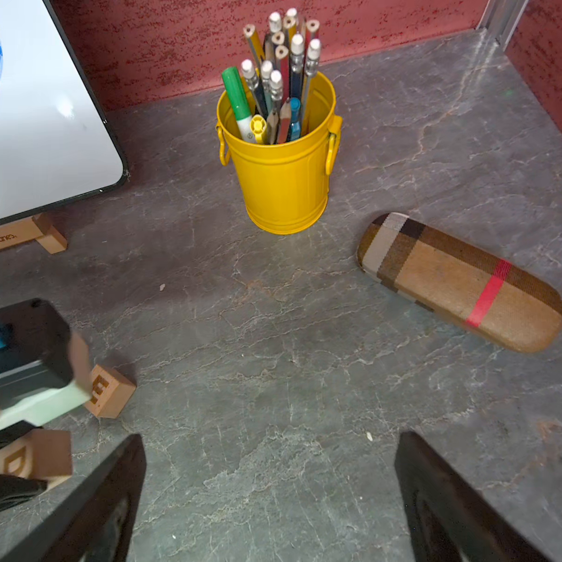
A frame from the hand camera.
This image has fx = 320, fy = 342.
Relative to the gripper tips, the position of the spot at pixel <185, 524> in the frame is lower.
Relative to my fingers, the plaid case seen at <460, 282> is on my right.
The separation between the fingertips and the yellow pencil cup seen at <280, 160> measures 20.3 centimeters.
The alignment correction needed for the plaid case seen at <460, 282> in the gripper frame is 15.3 centimeters right and 3.0 centimeters down.
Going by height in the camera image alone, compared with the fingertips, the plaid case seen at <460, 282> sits higher.
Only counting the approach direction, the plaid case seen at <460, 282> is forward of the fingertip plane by 16.2 centimeters.
